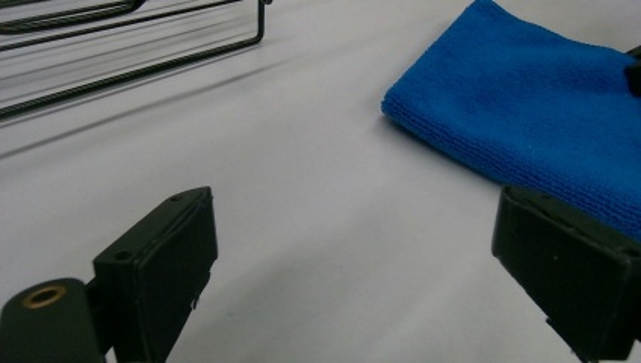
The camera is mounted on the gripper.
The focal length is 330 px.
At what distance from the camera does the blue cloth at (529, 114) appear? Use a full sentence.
In camera coordinates, the blue cloth at (529, 114) has a depth of 19.1cm.
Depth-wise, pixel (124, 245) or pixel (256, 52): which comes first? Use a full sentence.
Comparing how far pixel (124, 245) and pixel (256, 52) are from the camera, the nearer is pixel (124, 245).
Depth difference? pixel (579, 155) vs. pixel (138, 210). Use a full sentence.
With pixel (138, 210) set to zero depth, pixel (579, 155) sits at 3.3cm.
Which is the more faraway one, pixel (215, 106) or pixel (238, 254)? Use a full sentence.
From the camera's viewpoint, the farther of pixel (215, 106) and pixel (238, 254) is pixel (215, 106).
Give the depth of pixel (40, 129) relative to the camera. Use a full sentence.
The camera is separated from pixel (40, 129) by 15.7cm.
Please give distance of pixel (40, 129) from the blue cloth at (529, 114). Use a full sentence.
The distance from pixel (40, 129) to the blue cloth at (529, 114) is 26.2cm.
